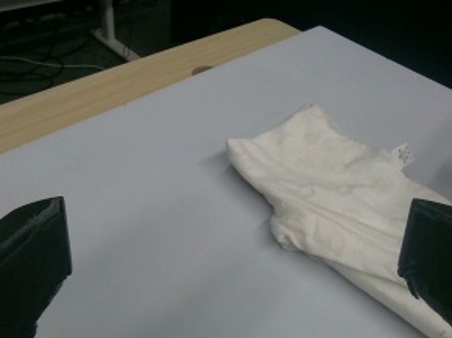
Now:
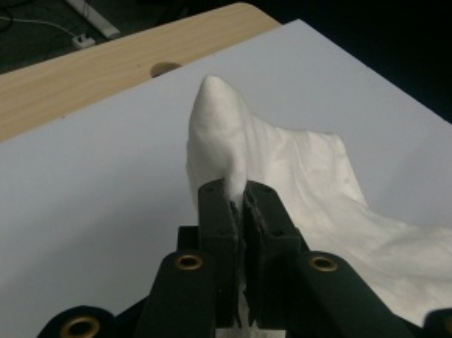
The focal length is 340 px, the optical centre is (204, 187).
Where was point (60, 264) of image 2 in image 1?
[128, 205]
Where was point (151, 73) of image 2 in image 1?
[192, 73]
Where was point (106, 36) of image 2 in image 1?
hidden
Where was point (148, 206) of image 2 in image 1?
[197, 165]
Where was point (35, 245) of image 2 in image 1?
[108, 192]
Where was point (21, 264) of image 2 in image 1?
[98, 204]
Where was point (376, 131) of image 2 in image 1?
[398, 108]
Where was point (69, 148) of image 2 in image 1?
[130, 126]
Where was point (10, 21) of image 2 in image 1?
[61, 67]
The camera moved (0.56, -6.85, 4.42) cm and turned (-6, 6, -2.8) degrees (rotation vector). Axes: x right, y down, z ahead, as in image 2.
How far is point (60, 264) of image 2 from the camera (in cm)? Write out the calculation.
Same point in image 1: (128, 205)
Lens distortion: small
Without the rotation = (128, 205) rotated by (6, -6, 2.8) degrees = (90, 165)
Parallax in y = 165 − 264 = -99 px
Pixels from centre = 165 − 187 = -22 px
Depth = (focal length × move down − pixels from centre × move ahead) ÷ parallax = (340 × (-6.85) − (-22) × 4.42) ÷ (-99) = (-2329 − (-97.24)) ÷ (-99) = -2231.76 ÷ (-99) = 22.5 cm
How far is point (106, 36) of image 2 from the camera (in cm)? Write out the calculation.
Same point in image 1: hidden, so can't triangulate
Estimated depth ≈ 144.1 cm
